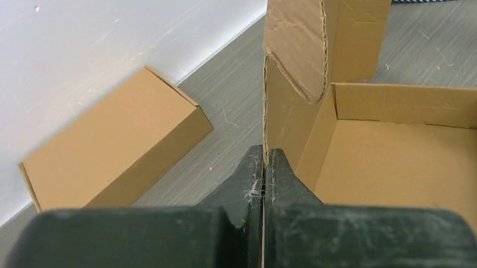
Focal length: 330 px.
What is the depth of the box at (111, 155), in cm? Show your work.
Physical size ≈ 26.1 cm
Endpoints: (41, 210), (187, 97)
Size in pixels = sqrt((187 - 41)^2 + (210 - 97)^2) = 185 px
Depth = focal length * physical size / size in pixels = 330 * 26.1 / 185 = 46.6 cm
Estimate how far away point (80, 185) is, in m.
0.453
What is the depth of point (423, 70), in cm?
48.5
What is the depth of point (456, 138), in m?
0.400
